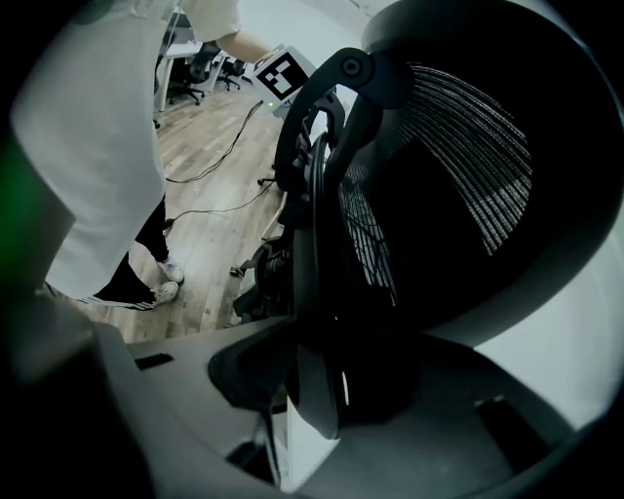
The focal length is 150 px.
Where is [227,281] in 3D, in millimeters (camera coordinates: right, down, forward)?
(-563, 225, 879)

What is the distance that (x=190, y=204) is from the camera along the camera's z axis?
870mm

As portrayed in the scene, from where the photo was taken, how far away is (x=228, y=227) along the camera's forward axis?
100.6 centimetres

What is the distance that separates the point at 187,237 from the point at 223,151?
995 millimetres

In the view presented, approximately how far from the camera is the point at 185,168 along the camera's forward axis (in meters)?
0.911

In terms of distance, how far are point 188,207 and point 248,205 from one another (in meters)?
0.474

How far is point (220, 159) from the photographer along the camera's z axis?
1.152m

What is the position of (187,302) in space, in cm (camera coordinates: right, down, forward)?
(-73.4, 32.5, 67.8)

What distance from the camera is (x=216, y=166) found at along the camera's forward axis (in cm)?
110.6

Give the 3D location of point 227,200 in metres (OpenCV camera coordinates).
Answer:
(-0.696, -0.383, 1.073)

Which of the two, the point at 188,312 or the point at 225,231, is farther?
the point at 225,231

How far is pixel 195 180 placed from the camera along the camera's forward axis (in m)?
0.941

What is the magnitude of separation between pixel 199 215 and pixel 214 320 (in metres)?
0.718

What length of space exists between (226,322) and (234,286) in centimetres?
23.7

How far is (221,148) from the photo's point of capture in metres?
1.199

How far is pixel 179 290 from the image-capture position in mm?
672

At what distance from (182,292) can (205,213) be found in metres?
0.568

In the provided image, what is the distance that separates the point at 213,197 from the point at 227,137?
902 mm

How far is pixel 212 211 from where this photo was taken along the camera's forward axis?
3.165 feet
